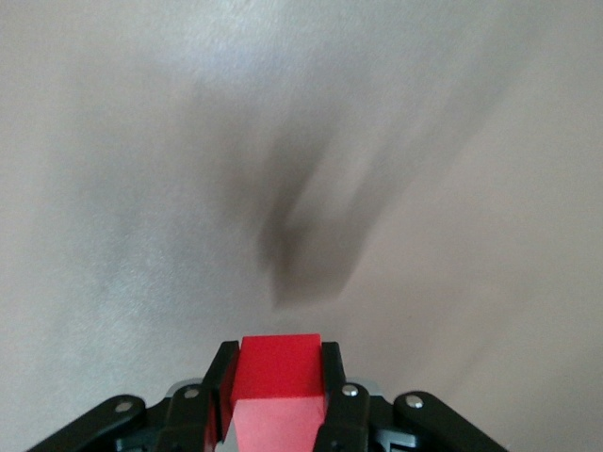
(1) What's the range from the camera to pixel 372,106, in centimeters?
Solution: Approximately 17.1 centimeters
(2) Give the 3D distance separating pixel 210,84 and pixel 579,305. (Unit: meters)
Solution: Approximately 0.266 meters
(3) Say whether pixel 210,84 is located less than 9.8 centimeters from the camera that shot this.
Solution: Nope
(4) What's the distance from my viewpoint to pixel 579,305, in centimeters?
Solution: Approximately 24.1 centimeters
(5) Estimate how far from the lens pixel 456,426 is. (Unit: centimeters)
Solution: Approximately 9.7 centimeters
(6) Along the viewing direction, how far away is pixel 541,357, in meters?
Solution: Approximately 0.256 meters
